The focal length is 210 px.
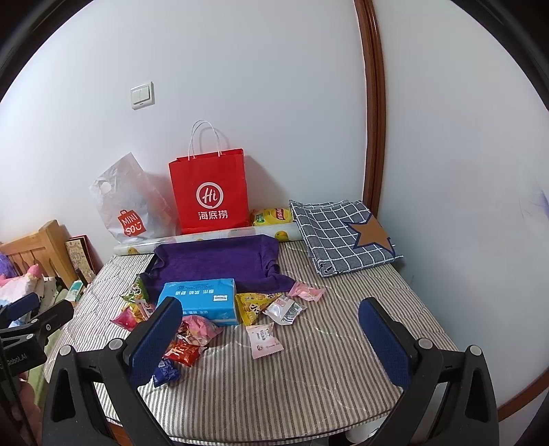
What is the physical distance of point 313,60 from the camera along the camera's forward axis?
50.9 cm

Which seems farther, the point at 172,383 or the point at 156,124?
the point at 156,124

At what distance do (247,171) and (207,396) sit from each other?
65.8cm

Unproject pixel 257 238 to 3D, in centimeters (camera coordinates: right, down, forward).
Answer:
(-3.9, 0.2, 62.3)

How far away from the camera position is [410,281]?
56.9 cm

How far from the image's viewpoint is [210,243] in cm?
61.7

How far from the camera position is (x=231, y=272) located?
528 mm

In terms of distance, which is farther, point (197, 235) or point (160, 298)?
point (197, 235)

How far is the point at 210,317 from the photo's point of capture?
361 millimetres

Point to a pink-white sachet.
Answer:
(263, 339)

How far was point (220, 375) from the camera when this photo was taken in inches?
11.27

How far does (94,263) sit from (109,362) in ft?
3.658

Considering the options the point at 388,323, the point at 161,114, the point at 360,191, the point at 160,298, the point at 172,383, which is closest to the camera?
the point at 388,323

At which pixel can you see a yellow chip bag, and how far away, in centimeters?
(272,215), 72.6 centimeters

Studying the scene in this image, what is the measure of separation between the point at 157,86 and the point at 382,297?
912 millimetres

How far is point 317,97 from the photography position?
0.585 m

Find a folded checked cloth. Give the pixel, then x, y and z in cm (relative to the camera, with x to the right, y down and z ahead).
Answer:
[343,236], at (21.3, -0.5, 60.0)

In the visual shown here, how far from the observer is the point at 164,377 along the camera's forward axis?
25.0 cm

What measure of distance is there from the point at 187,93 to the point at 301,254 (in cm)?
63.6

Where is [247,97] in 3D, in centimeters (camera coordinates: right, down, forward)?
(-7.6, -45.4, 56.8)
